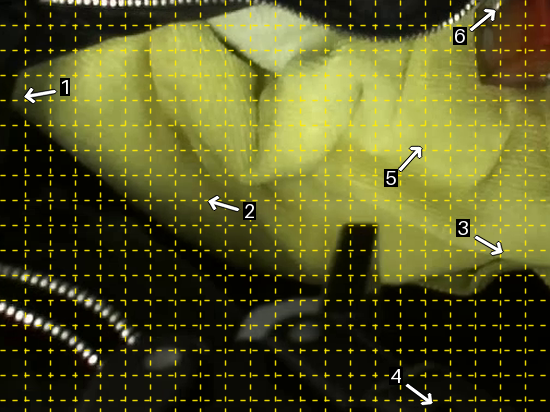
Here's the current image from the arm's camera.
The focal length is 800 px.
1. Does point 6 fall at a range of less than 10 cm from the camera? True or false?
False
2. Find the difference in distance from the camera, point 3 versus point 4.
About 17.1 cm
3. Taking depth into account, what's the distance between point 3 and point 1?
About 16.0 cm
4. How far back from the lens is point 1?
About 27.1 cm
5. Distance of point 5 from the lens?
About 26.5 cm
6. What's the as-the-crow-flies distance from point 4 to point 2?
About 20.4 cm
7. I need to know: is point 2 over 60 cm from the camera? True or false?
False
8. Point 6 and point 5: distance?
About 5.3 cm
